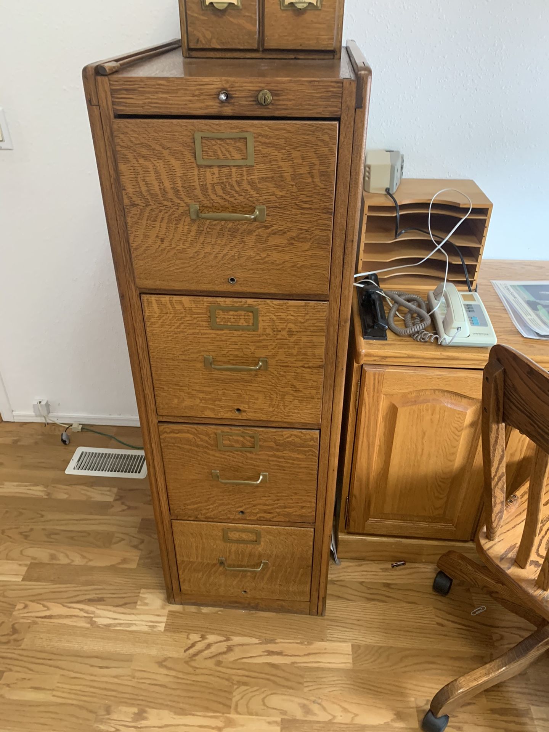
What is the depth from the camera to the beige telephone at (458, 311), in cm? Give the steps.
Opposite edges: (428, 293), (496, 343)
Real size parallel to the image plane ≈ 19.4 cm
Size in pixels = √((496 − 428)² + (343 − 293)²) = 84 px
Focal length ≈ 550 px
Depth = focal length × real size / size in pixels = 550 × 19.4 / 84 = 127.0 cm
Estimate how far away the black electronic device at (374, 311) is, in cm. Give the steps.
Opposite edges: (368, 274), (377, 340)
Real size parallel to the image plane ≈ 15.9 cm
Size in pixels = √((377 − 368)² + (340 − 274)²) = 67 px
Depth = focal length × real size / size in pixels = 550 × 15.9 / 67 = 130.5 cm
